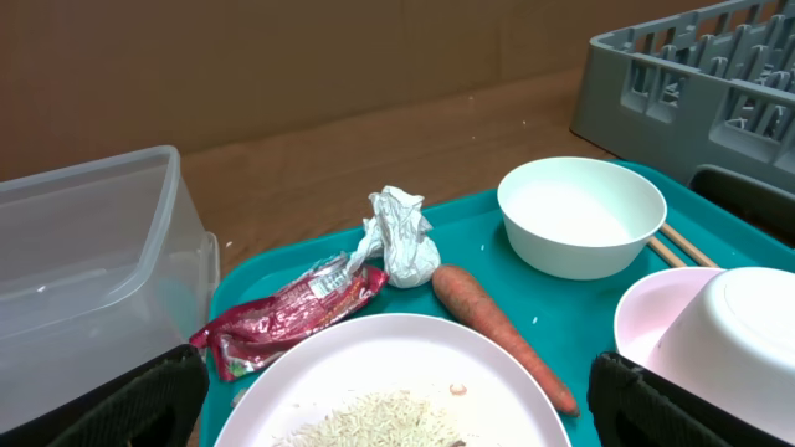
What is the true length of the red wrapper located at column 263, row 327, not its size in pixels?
12.1 cm
